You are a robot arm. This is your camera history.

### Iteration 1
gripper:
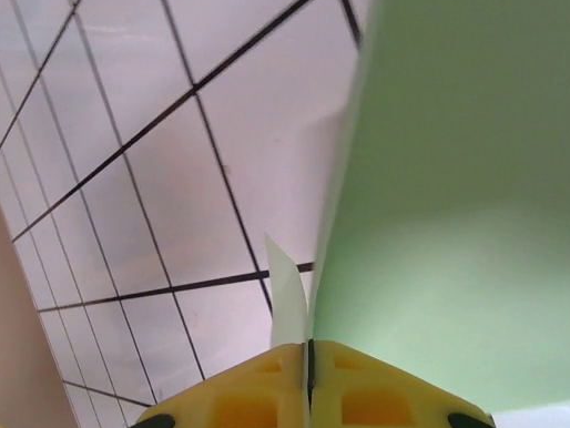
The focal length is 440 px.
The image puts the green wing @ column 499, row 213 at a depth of 12.8 centimeters.
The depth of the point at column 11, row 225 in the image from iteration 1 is 58.0 centimeters.

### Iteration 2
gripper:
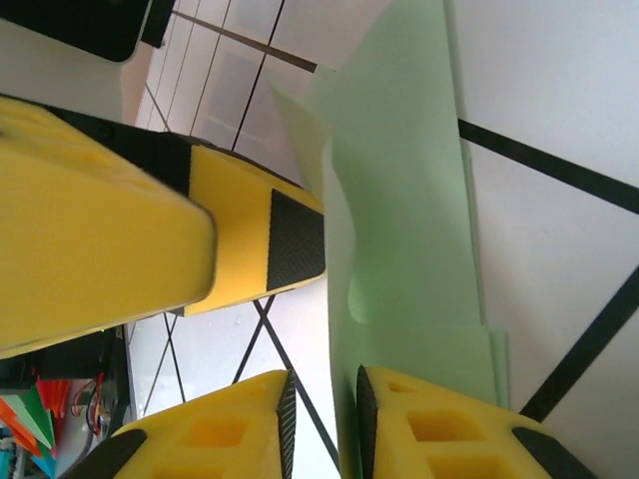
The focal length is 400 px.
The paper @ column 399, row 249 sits 11.1 centimeters from the camera.

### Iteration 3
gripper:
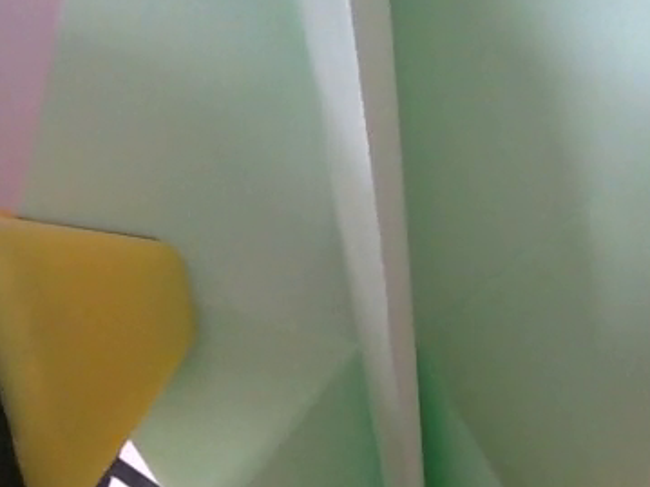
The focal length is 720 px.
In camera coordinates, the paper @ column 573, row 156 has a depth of 9.6 centimeters.
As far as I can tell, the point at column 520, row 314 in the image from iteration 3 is 9.8 centimeters from the camera.
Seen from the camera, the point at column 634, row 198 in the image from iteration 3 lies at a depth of 9.3 centimeters.
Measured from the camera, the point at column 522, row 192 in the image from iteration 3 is 9.8 centimeters away.
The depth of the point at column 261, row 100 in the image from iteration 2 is 20.7 centimeters.
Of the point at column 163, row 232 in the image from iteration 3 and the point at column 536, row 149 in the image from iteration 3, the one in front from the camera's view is the point at column 536, row 149 in the image from iteration 3.
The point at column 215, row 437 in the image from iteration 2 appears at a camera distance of 7.2 centimeters.
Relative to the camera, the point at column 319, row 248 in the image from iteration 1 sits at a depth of 19.0 centimeters.
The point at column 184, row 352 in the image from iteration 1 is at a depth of 31.2 centimeters.
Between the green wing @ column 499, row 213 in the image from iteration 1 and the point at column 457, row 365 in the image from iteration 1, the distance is 5.8 centimeters.
